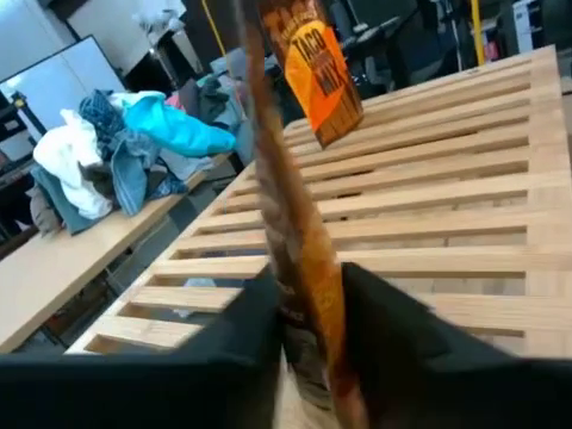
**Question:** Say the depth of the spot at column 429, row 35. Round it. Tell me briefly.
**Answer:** About 2.30 meters.

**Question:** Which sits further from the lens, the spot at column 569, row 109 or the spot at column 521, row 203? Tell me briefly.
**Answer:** It would be the spot at column 569, row 109.

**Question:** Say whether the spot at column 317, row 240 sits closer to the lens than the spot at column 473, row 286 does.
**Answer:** Yes

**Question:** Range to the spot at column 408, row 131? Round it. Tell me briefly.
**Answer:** 0.29 meters from the camera.

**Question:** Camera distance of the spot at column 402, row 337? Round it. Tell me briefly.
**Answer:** The spot at column 402, row 337 sits about 0.07 meters away.

